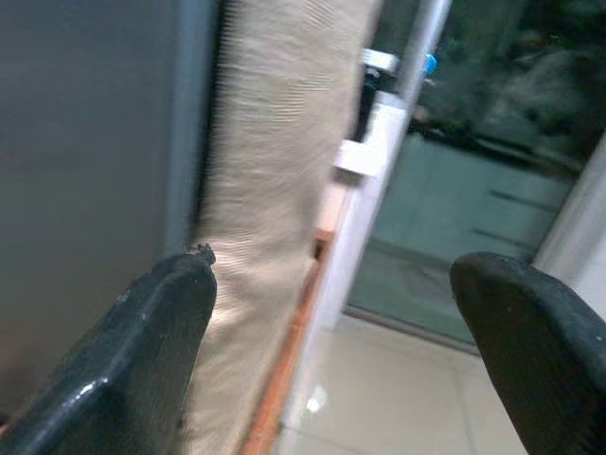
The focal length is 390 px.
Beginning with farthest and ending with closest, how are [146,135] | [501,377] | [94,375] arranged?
[146,135] > [501,377] > [94,375]

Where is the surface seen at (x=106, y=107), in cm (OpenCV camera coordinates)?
(-7.7, -4.8, 14.6)

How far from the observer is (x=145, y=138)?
5.95 inches

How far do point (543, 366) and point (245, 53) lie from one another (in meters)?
0.152

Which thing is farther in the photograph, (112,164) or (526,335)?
(112,164)

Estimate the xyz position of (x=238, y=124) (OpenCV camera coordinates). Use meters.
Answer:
(-0.032, -0.048, 0.172)

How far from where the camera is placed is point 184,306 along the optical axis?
0.079 meters

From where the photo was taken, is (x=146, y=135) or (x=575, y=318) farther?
(x=146, y=135)

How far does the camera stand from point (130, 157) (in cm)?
15.4

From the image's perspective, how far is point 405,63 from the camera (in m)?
1.099

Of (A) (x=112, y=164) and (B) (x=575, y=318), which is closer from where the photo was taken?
(B) (x=575, y=318)

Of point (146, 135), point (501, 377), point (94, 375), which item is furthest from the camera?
point (146, 135)

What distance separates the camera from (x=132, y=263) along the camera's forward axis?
0.175 m

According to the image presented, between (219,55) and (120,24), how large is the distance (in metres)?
0.035

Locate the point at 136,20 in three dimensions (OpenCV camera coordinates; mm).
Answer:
(-60, -74, 133)

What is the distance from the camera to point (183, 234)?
0.171 metres

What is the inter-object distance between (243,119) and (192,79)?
32 mm

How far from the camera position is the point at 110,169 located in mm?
157

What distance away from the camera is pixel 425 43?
1.077 m

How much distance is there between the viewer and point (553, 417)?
0.064 metres

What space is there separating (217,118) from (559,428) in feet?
0.489

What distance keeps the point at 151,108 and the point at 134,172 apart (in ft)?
0.091

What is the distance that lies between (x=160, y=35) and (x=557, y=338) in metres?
0.147
